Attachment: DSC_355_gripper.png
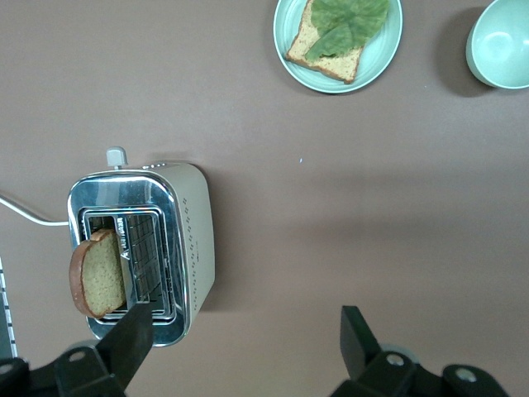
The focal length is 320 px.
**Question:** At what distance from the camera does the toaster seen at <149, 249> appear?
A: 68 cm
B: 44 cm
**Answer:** B: 44 cm

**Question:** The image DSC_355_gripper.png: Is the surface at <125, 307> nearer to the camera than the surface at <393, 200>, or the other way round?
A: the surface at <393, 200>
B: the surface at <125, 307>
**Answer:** B: the surface at <125, 307>

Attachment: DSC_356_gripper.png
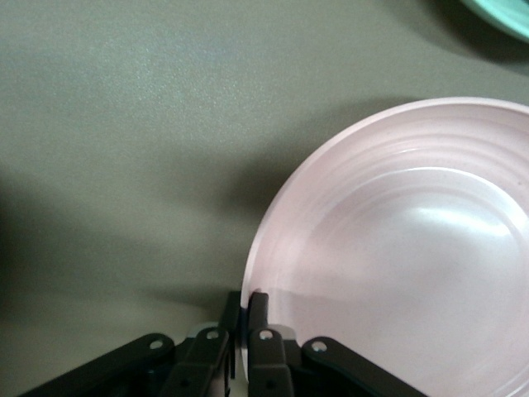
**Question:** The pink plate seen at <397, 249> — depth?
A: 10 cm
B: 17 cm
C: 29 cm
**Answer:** B: 17 cm

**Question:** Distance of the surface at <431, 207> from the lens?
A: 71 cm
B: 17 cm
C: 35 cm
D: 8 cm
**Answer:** B: 17 cm

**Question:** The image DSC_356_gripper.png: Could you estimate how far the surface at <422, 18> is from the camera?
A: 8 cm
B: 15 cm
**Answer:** B: 15 cm

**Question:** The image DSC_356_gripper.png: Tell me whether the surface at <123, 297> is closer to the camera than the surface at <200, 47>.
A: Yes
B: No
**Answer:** B: No

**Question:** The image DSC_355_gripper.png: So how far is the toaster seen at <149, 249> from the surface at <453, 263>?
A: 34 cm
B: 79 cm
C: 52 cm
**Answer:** C: 52 cm

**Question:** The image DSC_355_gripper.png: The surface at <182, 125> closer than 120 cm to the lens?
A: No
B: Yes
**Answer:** B: Yes

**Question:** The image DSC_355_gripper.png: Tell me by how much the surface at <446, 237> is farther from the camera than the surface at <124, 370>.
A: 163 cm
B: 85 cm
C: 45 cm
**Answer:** C: 45 cm

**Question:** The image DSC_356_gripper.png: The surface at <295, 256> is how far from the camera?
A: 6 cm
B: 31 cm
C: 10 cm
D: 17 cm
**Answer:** D: 17 cm

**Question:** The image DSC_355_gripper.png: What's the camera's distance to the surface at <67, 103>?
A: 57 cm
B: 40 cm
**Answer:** A: 57 cm

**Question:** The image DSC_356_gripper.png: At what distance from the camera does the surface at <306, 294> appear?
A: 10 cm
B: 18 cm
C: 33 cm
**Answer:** B: 18 cm

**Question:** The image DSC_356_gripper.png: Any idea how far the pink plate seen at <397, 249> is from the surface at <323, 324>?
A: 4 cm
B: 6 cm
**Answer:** B: 6 cm

